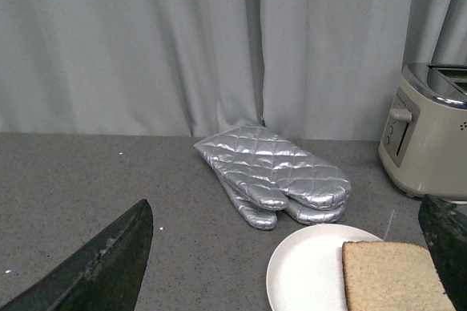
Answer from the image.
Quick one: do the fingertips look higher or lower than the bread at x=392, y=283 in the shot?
Higher.
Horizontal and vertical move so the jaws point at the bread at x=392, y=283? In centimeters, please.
right 15.9, down 26.3
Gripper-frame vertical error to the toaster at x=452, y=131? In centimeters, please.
down 13.7
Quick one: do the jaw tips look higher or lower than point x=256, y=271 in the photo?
Higher.
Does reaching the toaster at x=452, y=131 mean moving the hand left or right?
right
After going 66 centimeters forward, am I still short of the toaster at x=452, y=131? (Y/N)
N.
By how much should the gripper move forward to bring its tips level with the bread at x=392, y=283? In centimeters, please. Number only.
16.9
